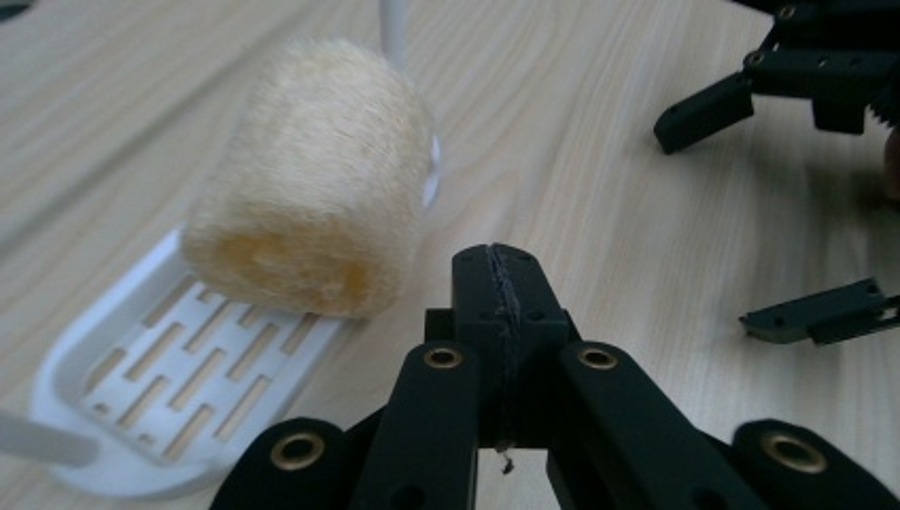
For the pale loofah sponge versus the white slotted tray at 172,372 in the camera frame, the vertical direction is up.
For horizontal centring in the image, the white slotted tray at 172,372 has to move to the right.
